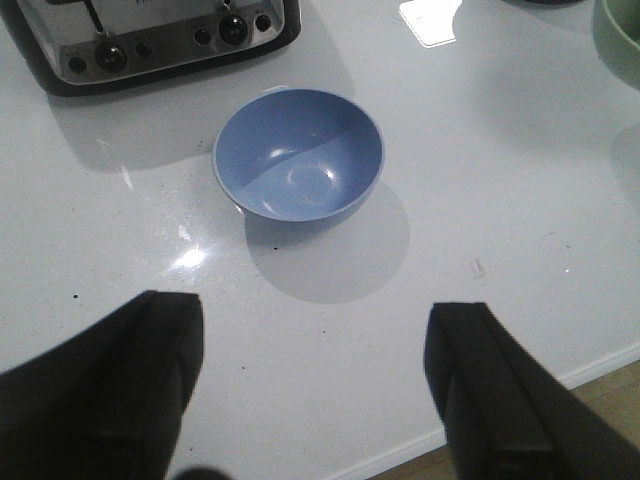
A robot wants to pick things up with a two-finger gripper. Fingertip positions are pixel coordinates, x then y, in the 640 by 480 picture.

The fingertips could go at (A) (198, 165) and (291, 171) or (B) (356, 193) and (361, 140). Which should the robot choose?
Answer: A

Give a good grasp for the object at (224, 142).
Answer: [[323, 179], [404, 189]]

